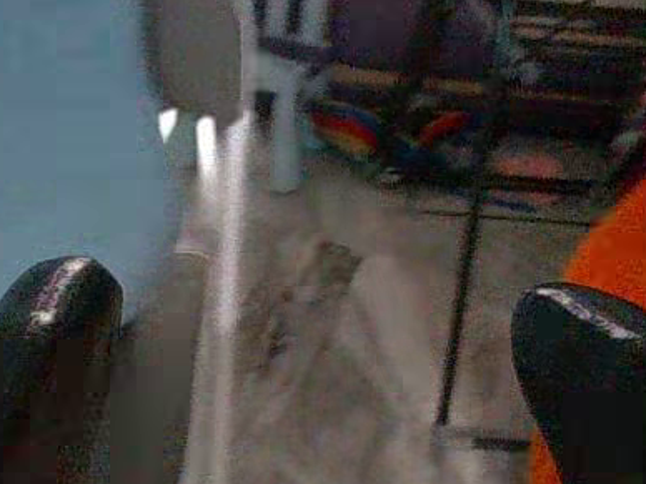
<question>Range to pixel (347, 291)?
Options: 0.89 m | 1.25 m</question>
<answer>1.25 m</answer>
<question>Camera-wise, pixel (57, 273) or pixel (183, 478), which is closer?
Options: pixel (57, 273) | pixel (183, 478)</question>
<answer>pixel (57, 273)</answer>
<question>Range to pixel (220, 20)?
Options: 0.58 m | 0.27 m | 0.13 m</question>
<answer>0.58 m</answer>
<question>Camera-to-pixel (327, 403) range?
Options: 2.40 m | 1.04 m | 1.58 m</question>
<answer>1.04 m</answer>
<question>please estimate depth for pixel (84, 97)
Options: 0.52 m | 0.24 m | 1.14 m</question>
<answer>0.52 m</answer>
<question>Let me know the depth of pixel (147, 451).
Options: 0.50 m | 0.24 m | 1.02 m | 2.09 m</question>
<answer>0.50 m</answer>
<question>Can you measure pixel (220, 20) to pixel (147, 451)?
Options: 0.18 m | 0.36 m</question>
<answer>0.36 m</answer>
